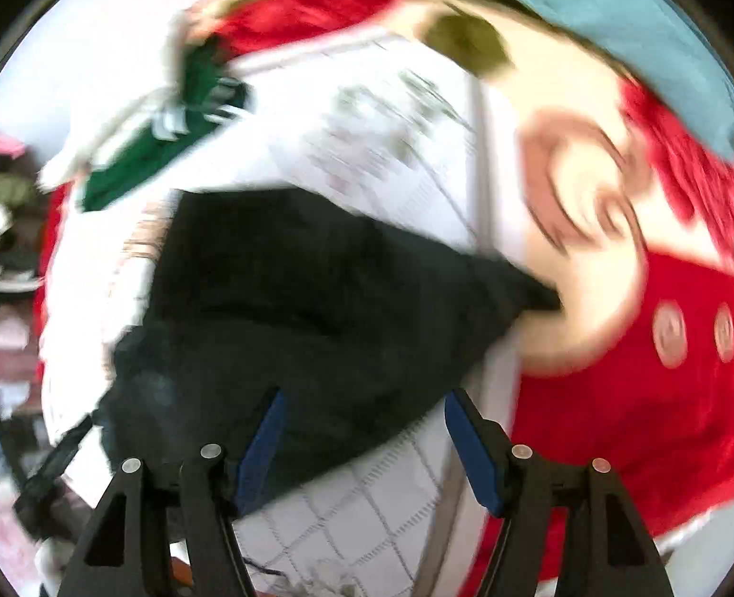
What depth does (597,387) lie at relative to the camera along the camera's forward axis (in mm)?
208

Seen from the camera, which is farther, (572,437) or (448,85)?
(448,85)

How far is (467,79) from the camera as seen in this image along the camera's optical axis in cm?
26.9

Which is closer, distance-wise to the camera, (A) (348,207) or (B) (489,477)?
(B) (489,477)

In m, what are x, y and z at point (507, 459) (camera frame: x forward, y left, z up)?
(0.070, -0.042, -0.047)

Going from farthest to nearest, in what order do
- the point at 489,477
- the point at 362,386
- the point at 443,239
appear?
the point at 443,239 → the point at 362,386 → the point at 489,477

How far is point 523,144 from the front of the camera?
0.826ft

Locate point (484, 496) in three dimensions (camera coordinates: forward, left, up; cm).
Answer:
(6.9, -3.5, -5.9)

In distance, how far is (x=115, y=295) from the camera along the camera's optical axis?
347 millimetres

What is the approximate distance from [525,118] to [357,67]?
221 millimetres

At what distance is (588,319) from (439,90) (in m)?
0.295

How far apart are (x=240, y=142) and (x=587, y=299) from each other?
44.1cm

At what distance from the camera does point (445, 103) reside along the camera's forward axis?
0.890ft

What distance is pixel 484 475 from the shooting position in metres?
0.072

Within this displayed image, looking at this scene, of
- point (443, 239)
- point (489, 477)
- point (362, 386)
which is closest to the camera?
point (489, 477)

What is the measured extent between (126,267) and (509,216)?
0.525 m

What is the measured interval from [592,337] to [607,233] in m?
0.111

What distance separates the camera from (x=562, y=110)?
0.240m

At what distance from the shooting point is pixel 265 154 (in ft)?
1.016

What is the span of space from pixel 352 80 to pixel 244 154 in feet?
0.546

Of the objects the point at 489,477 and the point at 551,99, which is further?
the point at 551,99

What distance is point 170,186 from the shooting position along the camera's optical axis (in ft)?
1.143

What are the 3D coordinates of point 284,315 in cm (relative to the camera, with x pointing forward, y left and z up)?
(20.7, 5.9, -1.2)
